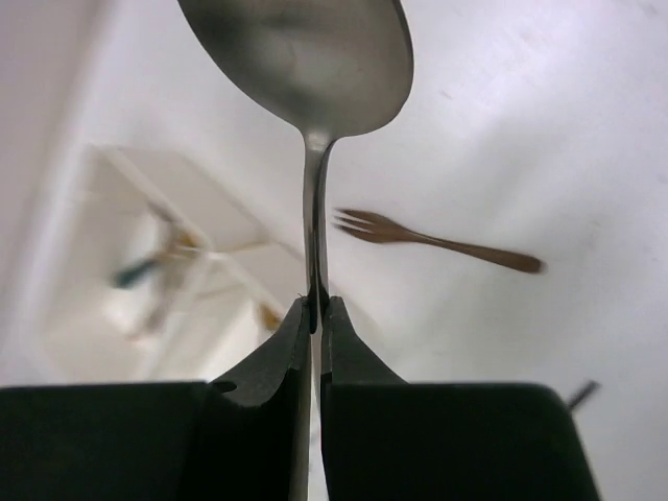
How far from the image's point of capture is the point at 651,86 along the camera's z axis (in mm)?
253

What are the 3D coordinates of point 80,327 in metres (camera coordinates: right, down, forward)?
(-0.292, 0.084, 0.468)

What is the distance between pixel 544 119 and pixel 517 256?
0.098 m

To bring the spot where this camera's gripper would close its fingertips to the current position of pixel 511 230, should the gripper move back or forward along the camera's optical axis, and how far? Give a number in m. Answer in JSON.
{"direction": "forward", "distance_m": 0.156}

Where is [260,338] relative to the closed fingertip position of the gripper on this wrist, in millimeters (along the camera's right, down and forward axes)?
(-73, 69, 278)

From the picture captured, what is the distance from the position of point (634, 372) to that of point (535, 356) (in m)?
0.064

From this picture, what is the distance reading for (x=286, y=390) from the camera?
0.071 metres

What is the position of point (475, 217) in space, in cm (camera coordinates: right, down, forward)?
(10.7, -2.7, 31.5)

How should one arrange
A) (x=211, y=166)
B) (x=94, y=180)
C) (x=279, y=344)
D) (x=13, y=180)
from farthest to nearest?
(x=13, y=180)
(x=211, y=166)
(x=94, y=180)
(x=279, y=344)

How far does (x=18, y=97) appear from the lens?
40.0 centimetres

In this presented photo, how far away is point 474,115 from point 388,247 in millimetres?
123

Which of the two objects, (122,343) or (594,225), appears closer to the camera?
(594,225)

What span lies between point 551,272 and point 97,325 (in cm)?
48.2

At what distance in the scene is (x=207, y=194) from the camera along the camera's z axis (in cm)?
35.8

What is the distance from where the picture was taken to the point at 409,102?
12.55 inches

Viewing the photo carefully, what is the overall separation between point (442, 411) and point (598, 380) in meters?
0.338

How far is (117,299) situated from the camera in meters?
0.487

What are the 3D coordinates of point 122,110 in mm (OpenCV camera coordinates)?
(-239, -160, 457)

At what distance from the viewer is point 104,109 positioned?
47.0 centimetres

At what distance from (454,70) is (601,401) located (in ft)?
0.882

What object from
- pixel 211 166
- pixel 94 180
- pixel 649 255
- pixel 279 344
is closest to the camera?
pixel 279 344

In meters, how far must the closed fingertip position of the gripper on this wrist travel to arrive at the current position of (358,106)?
0.070

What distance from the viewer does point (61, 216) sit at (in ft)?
1.803

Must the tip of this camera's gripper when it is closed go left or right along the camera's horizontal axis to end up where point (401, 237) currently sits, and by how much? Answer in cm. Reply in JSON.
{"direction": "right", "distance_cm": 5.9}

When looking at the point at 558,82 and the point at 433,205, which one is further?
the point at 433,205

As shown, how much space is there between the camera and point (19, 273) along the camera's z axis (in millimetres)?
570
